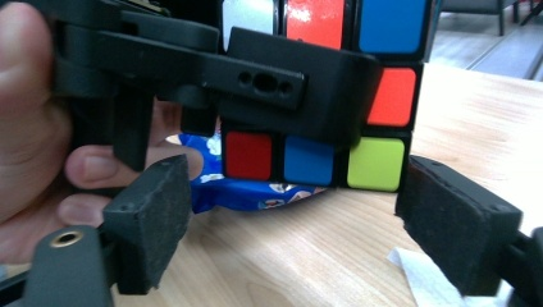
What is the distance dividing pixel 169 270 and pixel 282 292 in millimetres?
85

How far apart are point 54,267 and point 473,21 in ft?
12.558

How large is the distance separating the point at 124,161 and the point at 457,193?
103mm

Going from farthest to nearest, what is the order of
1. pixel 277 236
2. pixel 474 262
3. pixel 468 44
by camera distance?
pixel 468 44 → pixel 277 236 → pixel 474 262

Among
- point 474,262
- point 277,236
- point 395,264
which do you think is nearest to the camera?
point 474,262

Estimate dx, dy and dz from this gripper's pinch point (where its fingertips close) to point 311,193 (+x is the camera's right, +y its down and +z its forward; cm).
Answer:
(2.5, 2.7, 11.6)

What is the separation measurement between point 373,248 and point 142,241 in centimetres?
17.3

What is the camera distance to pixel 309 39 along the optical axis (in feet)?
0.257

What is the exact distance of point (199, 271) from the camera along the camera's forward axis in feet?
0.662

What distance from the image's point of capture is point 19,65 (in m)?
0.054

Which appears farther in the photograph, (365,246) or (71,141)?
(365,246)

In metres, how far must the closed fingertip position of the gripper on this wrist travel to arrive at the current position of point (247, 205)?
0.122

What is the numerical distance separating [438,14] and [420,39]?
6.915 ft

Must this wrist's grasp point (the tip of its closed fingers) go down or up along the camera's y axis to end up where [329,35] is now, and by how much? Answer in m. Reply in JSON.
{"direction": "up", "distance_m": 0.036}

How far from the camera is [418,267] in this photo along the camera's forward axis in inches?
7.38

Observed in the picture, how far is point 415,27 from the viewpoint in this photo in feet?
0.200

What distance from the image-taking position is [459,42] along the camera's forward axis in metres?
2.411

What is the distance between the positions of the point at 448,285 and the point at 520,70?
2375 mm

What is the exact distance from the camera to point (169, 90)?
61 millimetres

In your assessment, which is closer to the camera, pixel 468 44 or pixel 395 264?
pixel 395 264

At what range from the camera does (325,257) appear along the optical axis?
20.1 cm

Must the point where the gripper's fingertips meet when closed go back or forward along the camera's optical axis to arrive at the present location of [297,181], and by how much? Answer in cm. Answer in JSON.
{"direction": "back", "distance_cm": 3.1}

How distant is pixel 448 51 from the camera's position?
2265 mm

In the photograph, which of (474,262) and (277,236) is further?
(277,236)

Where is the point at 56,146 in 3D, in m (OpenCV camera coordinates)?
(-0.065, -0.002, 0.084)

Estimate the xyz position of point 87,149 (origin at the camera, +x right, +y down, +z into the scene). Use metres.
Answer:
(-0.057, -0.001, 0.086)

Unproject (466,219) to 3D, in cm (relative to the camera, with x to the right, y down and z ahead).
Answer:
(5.9, 2.0, 8.3)
